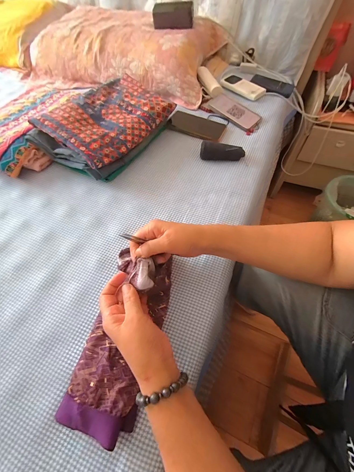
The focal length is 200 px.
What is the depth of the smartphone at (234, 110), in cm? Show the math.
Edge pixels: (212, 98), (256, 126)
Physical span across the line of sight ≈ 15.8 cm
Apparent span = √((256 − 212)² + (126 − 98)²) = 52 px
Distance from the camera = focal length × physical span ÷ apparent span = 200 × 15.8 ÷ 52 = 60.8 cm
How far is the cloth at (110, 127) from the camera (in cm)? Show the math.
Edge pixels: (142, 86), (71, 161)
Physical span across the line of sight ≈ 26.7 cm
Apparent span = √((142 − 71)² + (161 − 86)²) = 103 px
Distance from the camera = focal length × physical span ÷ apparent span = 200 × 26.7 ÷ 103 = 51.8 cm
